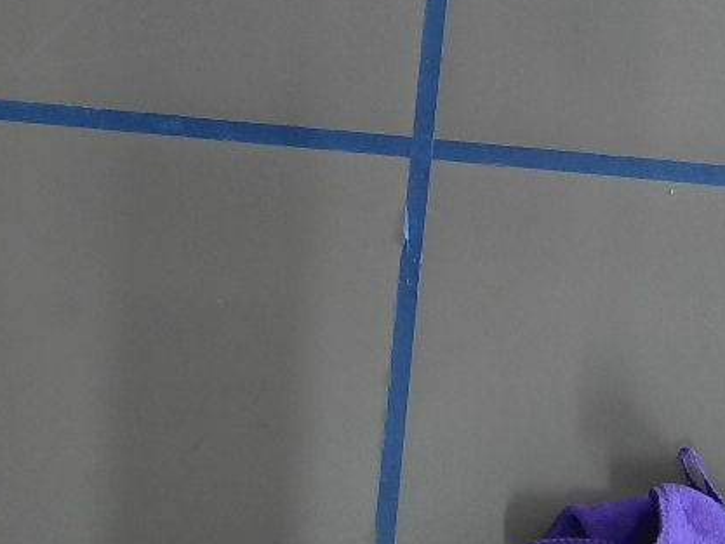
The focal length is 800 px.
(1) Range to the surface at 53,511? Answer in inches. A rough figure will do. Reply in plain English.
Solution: I'd say 16 in.
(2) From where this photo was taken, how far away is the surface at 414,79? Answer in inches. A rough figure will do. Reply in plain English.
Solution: I'd estimate 15 in.
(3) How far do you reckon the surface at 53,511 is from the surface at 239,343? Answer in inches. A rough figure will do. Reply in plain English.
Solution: Straight line: 5 in.
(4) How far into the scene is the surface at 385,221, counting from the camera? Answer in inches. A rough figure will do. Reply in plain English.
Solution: Looks like 15 in.
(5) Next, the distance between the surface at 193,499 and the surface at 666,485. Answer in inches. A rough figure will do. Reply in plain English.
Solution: It comes to 8 in.
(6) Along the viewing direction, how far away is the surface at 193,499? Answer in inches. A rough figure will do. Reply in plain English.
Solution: It's 15 in away.
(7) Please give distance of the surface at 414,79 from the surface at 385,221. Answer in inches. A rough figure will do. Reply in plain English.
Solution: About 3 in, straight-line.
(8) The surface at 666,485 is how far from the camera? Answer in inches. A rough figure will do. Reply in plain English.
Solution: I'd estimate 14 in.
